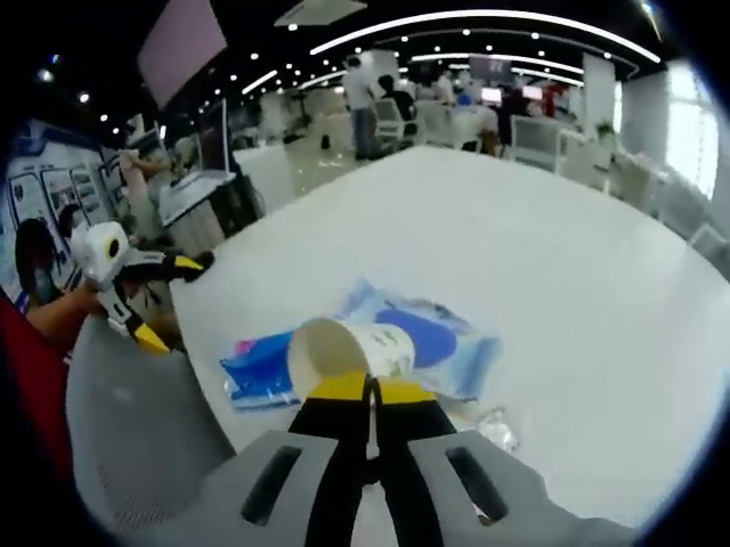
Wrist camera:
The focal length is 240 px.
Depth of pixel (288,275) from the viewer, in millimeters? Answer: 436mm.
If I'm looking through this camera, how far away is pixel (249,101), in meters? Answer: 3.777m.
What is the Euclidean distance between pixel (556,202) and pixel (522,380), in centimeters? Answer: 57.7cm.
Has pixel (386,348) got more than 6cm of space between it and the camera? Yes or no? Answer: Yes.
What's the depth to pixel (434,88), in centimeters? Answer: 262.6cm.
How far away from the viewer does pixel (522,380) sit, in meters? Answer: 0.224m.
